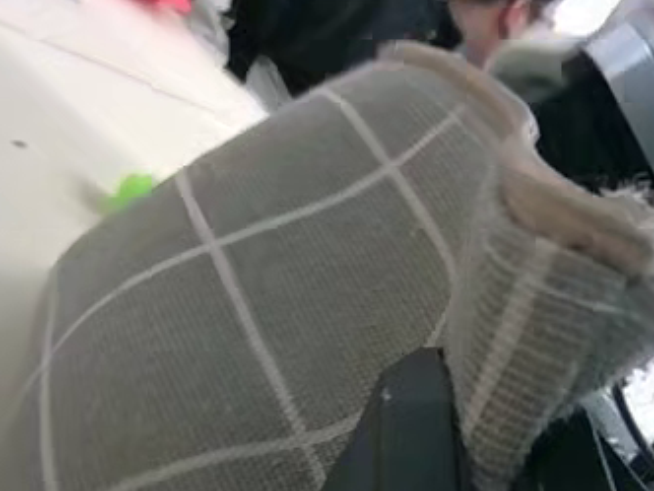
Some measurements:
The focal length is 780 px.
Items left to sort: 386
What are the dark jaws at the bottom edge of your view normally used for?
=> Gripping and holding objects
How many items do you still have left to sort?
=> 386 items
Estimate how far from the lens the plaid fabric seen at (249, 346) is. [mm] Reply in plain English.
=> 124 mm from the camera.
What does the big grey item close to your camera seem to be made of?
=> It seems to be made of woven cloth.
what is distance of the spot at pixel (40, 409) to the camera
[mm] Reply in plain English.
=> Roughly 150 mm.
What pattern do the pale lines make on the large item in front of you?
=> The pale lines cross to form a large checked grid.
